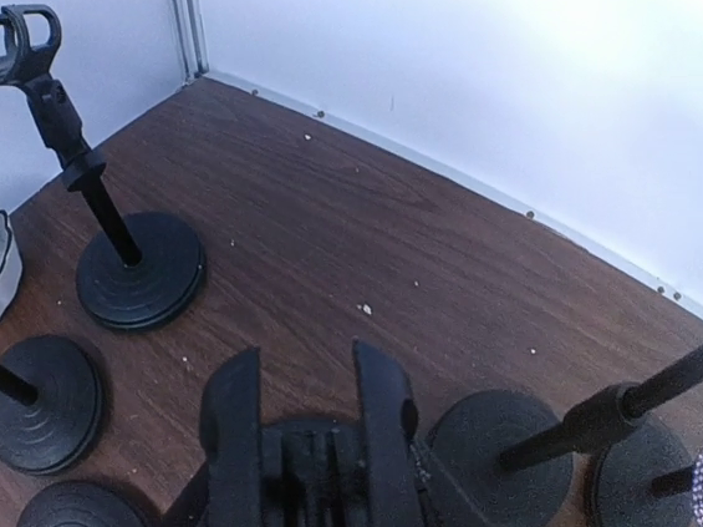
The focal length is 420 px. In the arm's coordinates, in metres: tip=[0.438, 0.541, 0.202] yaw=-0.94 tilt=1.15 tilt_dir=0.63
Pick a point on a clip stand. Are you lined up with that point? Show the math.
Clip stand: pixel (141, 270)
Spot straight below the gripper: (321, 453)
Offset right in the image ~ -0.141 m
Offset up in the image ~ 0.168 m
Image right, in the arm's axes = (cos(yaw), sin(yaw)) = (cos(-0.94), sin(-0.94)) = (0.590, -0.808)
Image up, in the arm's axes = (-sin(yaw), cos(yaw)) = (0.808, 0.590)
Move = offset right * image right + offset up * image up = -0.141 * (0.590, -0.808) + 0.168 * (0.808, 0.590) = (0.053, 0.213) m
Goal = tip + move = (0.438, 0.541) + (0.053, 0.213) = (0.491, 0.754) m
Distance to move = sqrt(0.053**2 + 0.213**2) = 0.219 m
Lined up (within 0.02 m)? 0.219 >= 0.02, so no
